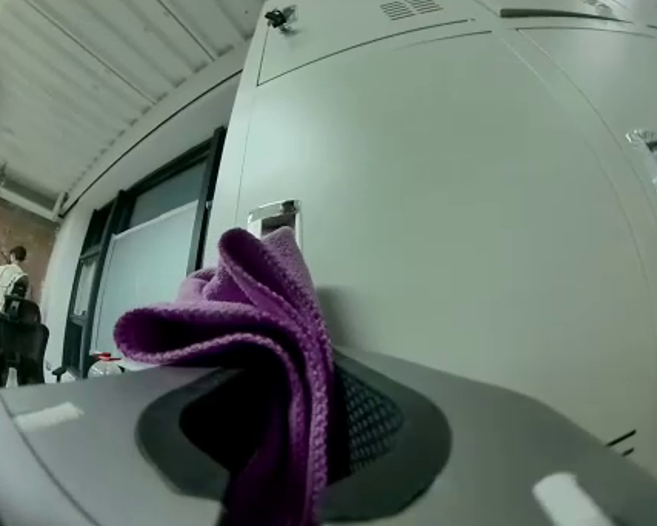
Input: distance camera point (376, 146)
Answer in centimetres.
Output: The depth of point (376, 146) is 14.8 centimetres.
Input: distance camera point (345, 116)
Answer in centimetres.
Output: The depth of point (345, 116) is 16.4 centimetres.
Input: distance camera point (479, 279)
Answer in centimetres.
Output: The depth of point (479, 279) is 11.1 centimetres.
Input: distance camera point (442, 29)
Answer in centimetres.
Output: The depth of point (442, 29) is 15.6 centimetres.
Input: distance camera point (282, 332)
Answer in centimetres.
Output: The depth of point (282, 332) is 8.3 centimetres.
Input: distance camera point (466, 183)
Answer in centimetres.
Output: The depth of point (466, 183) is 12.3 centimetres.
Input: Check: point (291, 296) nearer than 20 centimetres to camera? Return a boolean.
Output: true
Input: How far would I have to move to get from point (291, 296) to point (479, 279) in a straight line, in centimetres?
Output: The Euclidean distance from point (291, 296) to point (479, 279) measures 9.3 centimetres.
